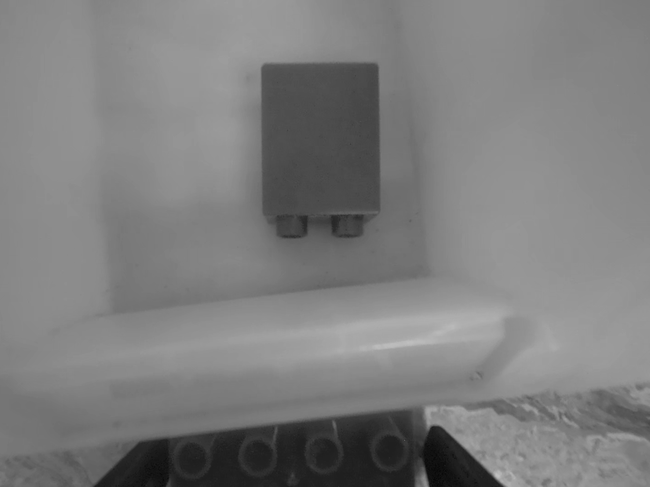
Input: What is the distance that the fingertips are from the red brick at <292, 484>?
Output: 1.6 centimeters.
